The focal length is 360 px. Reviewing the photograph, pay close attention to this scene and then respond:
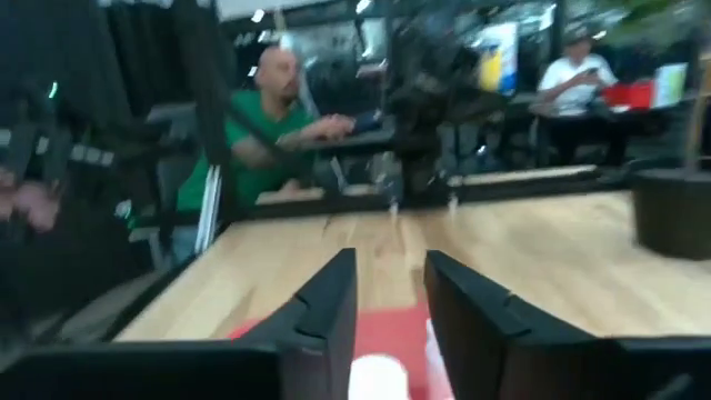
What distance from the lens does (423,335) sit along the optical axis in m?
0.256

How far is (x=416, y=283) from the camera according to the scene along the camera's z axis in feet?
1.471

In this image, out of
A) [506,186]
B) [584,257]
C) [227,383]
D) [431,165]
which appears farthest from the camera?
[506,186]

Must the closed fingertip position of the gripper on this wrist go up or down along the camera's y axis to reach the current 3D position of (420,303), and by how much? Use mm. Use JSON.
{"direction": "down", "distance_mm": 94}

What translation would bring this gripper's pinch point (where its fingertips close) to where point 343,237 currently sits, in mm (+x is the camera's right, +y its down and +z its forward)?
(-42, 41, 520)

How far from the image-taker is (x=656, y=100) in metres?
2.311

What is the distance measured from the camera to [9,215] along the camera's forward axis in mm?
488

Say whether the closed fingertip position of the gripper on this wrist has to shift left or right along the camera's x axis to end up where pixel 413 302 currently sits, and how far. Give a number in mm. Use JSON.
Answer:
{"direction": "right", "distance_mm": 48}

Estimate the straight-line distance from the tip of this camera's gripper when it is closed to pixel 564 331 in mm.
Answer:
56

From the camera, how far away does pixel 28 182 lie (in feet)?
1.648

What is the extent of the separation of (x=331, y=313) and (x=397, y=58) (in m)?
0.515

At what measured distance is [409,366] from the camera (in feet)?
0.856

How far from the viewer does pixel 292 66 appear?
110.5 cm

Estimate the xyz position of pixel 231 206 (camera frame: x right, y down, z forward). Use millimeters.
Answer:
(-256, 5, 704)

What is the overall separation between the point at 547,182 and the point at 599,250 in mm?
269

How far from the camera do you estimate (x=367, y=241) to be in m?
0.601

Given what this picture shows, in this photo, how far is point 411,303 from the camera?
0.405m

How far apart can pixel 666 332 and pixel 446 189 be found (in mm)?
406

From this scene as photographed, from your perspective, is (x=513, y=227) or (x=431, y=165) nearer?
(x=513, y=227)

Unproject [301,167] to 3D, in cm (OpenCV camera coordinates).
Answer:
(-11.6, -6.9, 69.1)

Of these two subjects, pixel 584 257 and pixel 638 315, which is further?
pixel 584 257

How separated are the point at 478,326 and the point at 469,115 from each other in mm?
437

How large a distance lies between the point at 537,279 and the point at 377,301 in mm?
193

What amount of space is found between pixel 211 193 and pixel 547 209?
24.44 inches

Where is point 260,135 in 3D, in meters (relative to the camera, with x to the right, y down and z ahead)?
(-0.191, -0.128, 0.673)

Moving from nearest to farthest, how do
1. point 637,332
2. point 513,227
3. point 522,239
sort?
1. point 637,332
2. point 522,239
3. point 513,227

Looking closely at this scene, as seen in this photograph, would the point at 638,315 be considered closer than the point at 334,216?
Yes
